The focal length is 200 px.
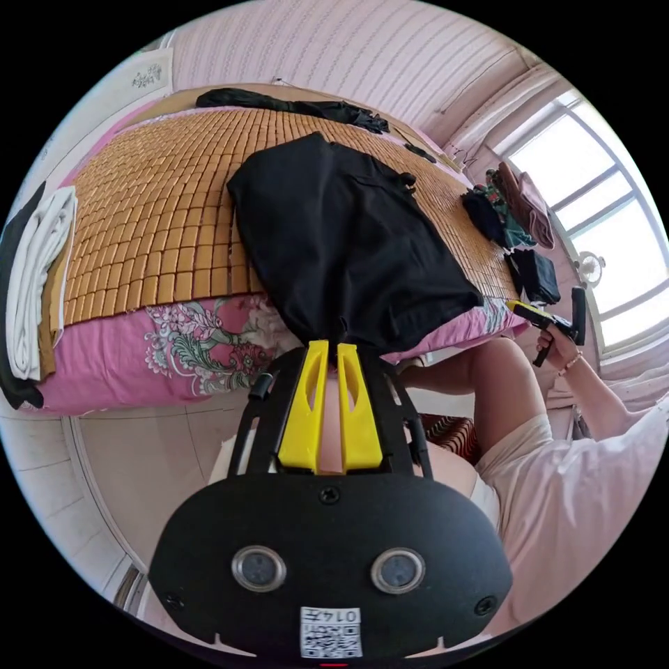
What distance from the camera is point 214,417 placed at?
0.635 meters

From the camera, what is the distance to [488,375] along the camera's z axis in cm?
43.5

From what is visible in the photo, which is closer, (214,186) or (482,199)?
(214,186)

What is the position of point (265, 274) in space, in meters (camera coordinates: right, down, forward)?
(-0.096, -0.088, 0.244)

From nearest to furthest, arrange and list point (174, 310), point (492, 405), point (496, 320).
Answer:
point (174, 310)
point (492, 405)
point (496, 320)

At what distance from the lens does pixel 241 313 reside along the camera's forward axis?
0.237m

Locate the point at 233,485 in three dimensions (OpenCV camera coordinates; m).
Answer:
(-0.032, 0.044, 0.045)

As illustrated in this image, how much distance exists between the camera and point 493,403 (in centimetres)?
39.1

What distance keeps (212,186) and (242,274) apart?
0.741ft

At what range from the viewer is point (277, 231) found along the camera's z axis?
0.255m

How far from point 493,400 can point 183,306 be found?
665 millimetres

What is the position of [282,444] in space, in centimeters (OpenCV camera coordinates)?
(-2.0, 3.8, 6.4)

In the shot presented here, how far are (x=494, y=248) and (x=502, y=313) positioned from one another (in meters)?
0.440

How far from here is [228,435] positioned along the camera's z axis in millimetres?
639

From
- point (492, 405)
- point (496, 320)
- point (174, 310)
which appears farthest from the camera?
point (496, 320)

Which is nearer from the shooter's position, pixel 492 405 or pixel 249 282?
pixel 249 282

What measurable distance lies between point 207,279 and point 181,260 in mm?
57

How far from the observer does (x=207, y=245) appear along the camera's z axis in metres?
0.235

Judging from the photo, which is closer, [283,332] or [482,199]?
[283,332]

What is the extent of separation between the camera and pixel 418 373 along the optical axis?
756 millimetres

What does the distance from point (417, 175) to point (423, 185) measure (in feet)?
0.204

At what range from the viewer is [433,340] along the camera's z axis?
390 mm

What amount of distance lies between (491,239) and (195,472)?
166.2cm
